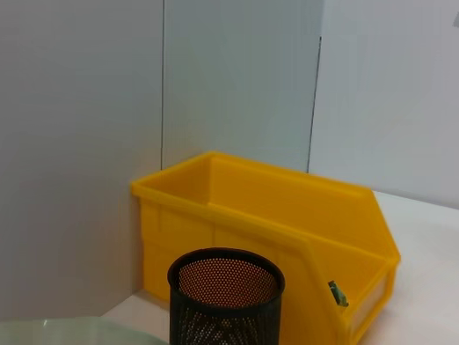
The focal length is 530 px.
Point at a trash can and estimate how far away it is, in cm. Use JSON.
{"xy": [226, 289], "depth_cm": 41.3}
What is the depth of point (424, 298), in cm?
54.5
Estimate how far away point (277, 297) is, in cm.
35.2
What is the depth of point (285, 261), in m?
0.418
